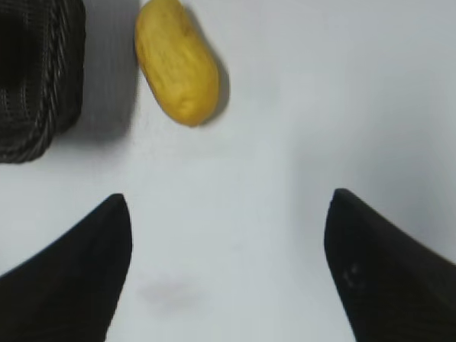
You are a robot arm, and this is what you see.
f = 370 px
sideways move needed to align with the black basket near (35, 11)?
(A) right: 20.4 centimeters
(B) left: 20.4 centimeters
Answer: (B) left: 20.4 centimeters
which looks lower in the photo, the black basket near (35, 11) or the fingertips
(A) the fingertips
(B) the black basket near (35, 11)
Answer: (A) the fingertips
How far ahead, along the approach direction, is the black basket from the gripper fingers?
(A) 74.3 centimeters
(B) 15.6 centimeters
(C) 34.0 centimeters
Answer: (C) 34.0 centimeters
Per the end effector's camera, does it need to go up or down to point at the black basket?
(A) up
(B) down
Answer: (A) up
